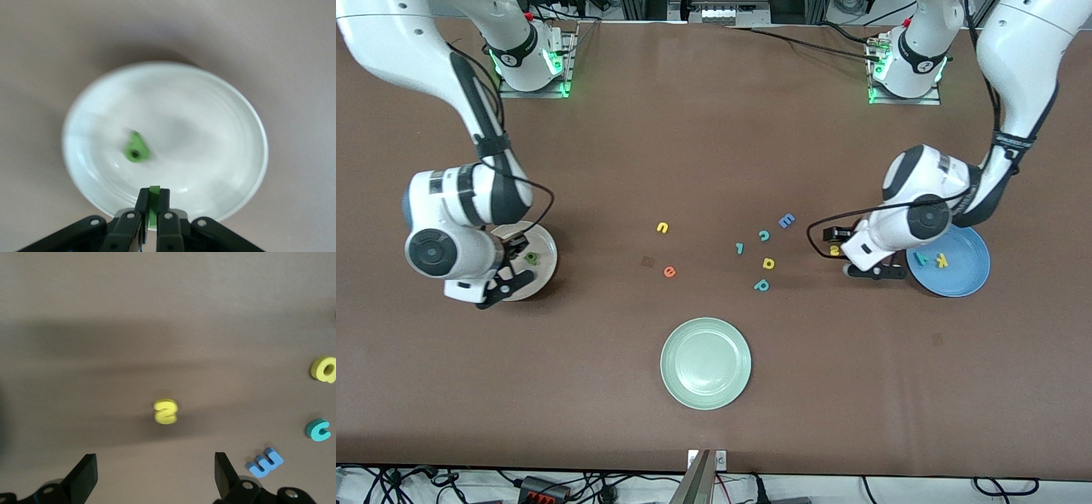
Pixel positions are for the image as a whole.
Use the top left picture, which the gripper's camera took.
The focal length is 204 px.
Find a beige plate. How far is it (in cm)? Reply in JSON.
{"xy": [221, 172], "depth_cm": 22.8}
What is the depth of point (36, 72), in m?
0.193
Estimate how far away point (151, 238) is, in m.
0.287
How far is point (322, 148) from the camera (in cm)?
21.3
